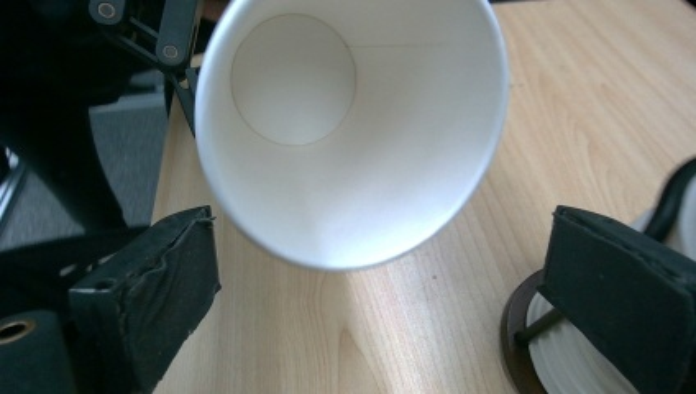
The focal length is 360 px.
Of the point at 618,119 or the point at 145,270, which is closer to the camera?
the point at 145,270

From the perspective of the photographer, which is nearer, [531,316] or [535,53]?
[531,316]

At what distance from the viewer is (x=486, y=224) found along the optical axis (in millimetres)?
257

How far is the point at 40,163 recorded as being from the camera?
36.5cm

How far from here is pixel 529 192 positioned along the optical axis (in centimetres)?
27.3

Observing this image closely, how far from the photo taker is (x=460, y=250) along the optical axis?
0.245 m

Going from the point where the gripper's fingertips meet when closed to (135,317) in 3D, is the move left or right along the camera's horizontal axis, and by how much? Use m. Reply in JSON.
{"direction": "left", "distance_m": 0.043}

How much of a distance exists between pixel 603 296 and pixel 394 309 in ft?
0.522

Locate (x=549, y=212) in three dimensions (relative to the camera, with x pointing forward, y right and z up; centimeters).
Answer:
(26.3, 15.0, -1.2)

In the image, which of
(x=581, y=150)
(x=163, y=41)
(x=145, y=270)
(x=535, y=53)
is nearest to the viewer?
(x=145, y=270)

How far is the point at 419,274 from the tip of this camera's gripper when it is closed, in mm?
137

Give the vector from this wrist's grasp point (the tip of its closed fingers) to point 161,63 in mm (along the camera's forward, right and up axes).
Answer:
(13, -75, 54)

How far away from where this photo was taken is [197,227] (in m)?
0.076

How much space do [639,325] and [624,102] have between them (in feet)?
1.156

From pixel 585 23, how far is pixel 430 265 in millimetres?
366

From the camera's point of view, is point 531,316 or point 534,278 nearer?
point 531,316

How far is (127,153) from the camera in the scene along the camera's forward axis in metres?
1.077

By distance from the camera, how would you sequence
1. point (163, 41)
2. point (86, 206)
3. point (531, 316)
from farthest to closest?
point (86, 206) → point (531, 316) → point (163, 41)

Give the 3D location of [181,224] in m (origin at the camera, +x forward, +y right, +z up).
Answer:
(0.074, -0.035, -0.006)

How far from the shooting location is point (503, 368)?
20.3 centimetres

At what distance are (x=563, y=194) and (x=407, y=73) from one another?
0.208 meters

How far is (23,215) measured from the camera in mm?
947

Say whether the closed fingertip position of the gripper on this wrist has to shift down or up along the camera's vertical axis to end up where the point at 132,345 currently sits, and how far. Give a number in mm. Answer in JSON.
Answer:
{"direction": "down", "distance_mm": 18}

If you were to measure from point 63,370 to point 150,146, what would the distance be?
119.9 cm

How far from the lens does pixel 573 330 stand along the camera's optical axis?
154 millimetres

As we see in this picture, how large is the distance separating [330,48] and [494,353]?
0.621 ft

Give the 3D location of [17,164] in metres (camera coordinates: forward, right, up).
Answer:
(1.038, -0.967, 0.092)
